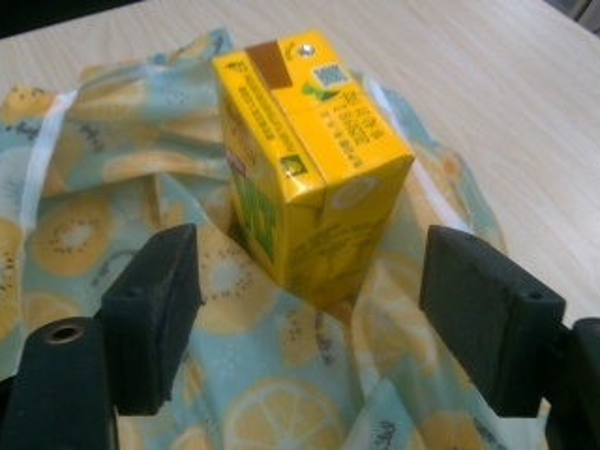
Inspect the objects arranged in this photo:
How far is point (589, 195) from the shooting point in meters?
0.251

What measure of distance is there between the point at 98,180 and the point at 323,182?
138mm

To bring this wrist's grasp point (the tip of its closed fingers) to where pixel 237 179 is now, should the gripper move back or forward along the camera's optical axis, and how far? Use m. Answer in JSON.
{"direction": "forward", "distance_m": 0.044}

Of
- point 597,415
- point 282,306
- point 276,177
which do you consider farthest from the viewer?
point 282,306

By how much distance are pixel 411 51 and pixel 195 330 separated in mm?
264

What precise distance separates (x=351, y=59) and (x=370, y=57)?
1.4 centimetres

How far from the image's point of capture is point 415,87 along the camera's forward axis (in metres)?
0.293

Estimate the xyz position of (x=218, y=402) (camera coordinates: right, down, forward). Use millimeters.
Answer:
(-30, 65, 147)

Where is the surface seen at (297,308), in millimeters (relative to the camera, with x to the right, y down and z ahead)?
(-1, 32, 158)

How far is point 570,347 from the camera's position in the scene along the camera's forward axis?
2.64 inches

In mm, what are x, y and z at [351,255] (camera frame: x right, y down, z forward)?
(19, 12, 156)

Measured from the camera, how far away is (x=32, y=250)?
0.201 metres

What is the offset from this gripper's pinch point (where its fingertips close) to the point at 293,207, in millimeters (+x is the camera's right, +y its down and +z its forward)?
(-3, -11, -3)

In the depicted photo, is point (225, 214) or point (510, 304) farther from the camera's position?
point (225, 214)

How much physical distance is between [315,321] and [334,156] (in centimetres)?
7.2

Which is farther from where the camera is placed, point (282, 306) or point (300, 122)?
point (282, 306)

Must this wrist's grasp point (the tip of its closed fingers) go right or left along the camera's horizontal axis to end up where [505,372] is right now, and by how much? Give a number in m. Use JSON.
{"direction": "right", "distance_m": 0.035}

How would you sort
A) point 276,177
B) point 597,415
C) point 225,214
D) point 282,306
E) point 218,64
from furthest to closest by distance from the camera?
point 225,214
point 282,306
point 218,64
point 276,177
point 597,415

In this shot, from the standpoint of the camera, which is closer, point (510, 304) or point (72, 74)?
point (510, 304)

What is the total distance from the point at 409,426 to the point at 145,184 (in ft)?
0.522

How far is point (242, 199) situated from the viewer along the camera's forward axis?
0.525 ft

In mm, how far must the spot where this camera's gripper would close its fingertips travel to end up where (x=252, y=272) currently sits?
52

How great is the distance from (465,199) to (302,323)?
0.109 meters

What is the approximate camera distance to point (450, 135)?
0.271m

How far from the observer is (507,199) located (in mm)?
246

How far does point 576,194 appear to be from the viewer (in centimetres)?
25.1

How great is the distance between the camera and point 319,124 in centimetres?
11.7
